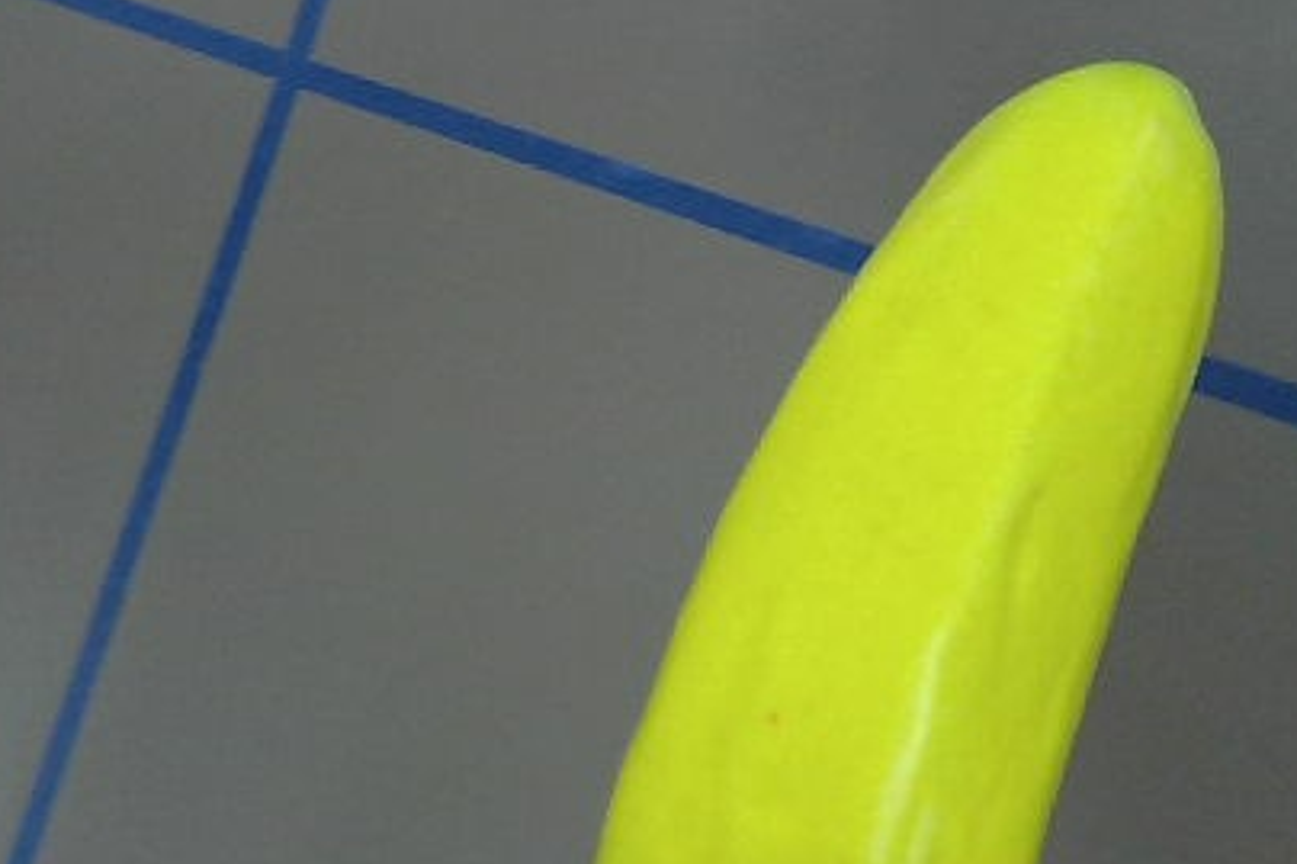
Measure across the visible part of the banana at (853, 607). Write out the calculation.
Real size: about 3.7 cm
Edges: (703, 564), (1088, 675)
Size in the image = sqrt((1088 - 703)^2 + (675 - 564)^2) = 401 px
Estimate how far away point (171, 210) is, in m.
0.509
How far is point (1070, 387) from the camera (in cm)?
14.1
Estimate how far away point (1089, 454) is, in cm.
13.9
